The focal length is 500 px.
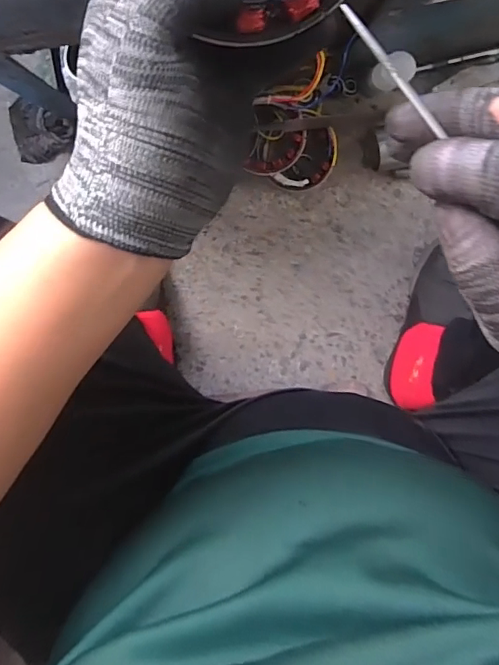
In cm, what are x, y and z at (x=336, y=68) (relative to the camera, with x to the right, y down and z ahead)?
(12.1, -36.8, 62.3)

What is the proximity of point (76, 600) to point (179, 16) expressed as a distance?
384 mm

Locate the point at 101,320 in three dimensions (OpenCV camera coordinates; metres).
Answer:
(-0.069, -0.010, 0.243)

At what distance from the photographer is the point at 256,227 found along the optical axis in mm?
779

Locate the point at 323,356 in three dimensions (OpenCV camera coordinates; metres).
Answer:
(0.118, 0.020, 0.836)

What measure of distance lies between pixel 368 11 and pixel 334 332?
48.0 cm

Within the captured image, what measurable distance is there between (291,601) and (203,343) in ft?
1.80

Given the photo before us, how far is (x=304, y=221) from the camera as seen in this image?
772 millimetres

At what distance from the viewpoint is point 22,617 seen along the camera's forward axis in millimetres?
420

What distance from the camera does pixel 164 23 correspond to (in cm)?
15.9

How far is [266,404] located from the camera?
0.47 m

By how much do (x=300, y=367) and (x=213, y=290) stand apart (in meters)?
0.18

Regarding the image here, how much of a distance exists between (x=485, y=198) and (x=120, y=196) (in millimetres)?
134

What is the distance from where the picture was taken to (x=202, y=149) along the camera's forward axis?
0.652 ft

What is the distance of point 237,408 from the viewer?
1.545 feet

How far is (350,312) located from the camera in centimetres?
80.4

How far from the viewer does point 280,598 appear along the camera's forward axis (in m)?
0.30
